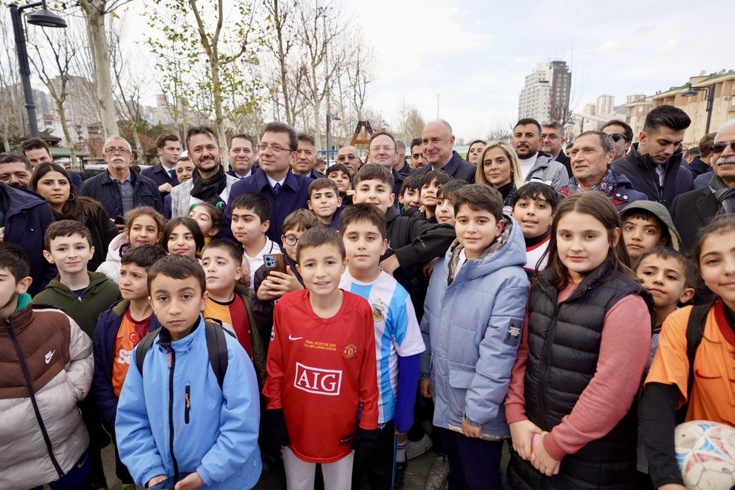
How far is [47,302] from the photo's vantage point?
267cm

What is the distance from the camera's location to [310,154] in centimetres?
638

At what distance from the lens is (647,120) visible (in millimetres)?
4111

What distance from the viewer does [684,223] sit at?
3.31m

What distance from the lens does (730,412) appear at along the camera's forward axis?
5.07ft

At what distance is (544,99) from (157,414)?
55914 millimetres

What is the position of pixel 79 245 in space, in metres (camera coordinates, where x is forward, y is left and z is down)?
(2.85, 2.15, 0.00)

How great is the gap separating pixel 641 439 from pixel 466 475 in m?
1.00

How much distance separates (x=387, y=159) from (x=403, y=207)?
4.68ft

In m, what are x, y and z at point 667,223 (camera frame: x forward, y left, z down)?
(2.51, -1.94, -0.13)

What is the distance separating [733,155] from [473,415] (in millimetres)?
2820

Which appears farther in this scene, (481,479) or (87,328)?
(87,328)

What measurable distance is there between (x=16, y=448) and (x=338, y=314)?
74.8 inches

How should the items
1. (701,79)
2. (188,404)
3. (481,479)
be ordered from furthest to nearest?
(701,79) → (481,479) → (188,404)

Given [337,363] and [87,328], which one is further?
[87,328]

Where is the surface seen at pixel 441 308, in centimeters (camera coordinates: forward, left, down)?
(247, -47, 41)

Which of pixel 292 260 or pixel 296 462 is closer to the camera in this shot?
pixel 296 462

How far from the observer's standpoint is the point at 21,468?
82.4 inches

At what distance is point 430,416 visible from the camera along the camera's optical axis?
135 inches

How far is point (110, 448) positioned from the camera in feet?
11.4

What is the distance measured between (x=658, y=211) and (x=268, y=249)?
2.83 m

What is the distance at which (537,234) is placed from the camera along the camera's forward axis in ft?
9.26

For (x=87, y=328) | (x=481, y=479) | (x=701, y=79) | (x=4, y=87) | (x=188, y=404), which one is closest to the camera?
(x=188, y=404)
